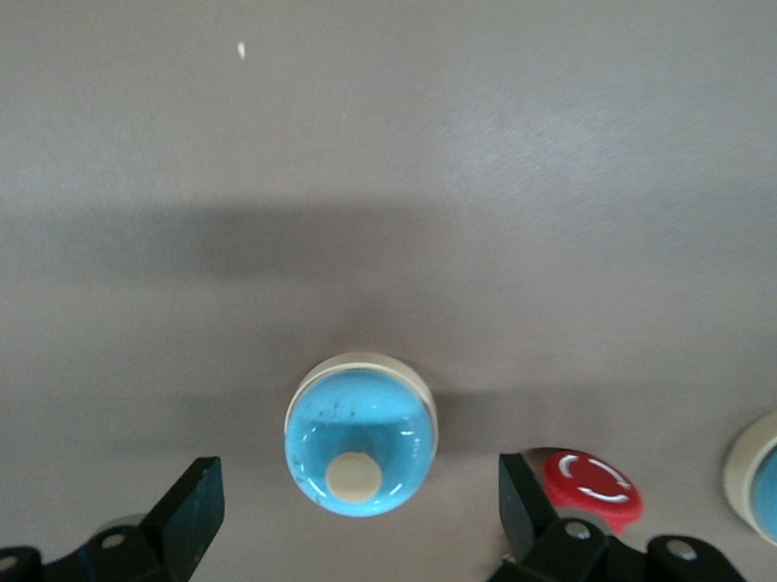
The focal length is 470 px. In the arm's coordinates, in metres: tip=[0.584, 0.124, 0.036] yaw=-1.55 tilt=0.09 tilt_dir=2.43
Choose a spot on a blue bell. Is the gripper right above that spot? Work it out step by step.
Blue bell: at (359, 435)
Spot straight below the gripper: (360, 461)
Gap right in the image ≈ -0.001 m
Gap up in the image ≈ 0.007 m
Image right, in the arm's axes = (cos(yaw), sin(yaw)) = (cos(-1.55), sin(-1.55)) = (0.021, -1.000)
Image up, in the arm's axes = (-sin(yaw), cos(yaw)) = (1.000, 0.021)
Move = gap right × image right + gap up × image up = -0.001 × (0.021, -1.000) + 0.007 × (1.000, 0.021) = (0.007, 0.001) m
Target = tip + move = (0.584, 0.124) + (0.007, 0.001) = (0.591, 0.125) m
Length of the move = √(0.007² + 0.001²) = 0.007 m
Lined up (within 0.02 m)? 0.007 < 0.02, so yes
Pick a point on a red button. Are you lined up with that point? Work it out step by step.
Red button: at (590, 486)
Spot straight below the gripper: (360, 461)
Gap right in the image ≈ 0.088 m
Gap up in the image ≈ -0.021 m
Image right, in the arm's axes = (cos(yaw), sin(yaw)) = (cos(-1.55), sin(-1.55)) = (0.021, -1.000)
Image up, in the arm's axes = (-sin(yaw), cos(yaw)) = (1.000, 0.021)
Move = gap right × image right + gap up × image up = 0.088 × (0.021, -1.000) + (-0.021) × (1.000, 0.021) = (-0.019, -0.088) m
Target = tip + move = (0.584, 0.124) + (-0.019, -0.088) = (0.565, 0.036) m
Length of the move = √((-0.019)² + (-0.088)²) = 0.090 m
Lined up (within 0.02 m)? 0.090 ≥ 0.02, so no
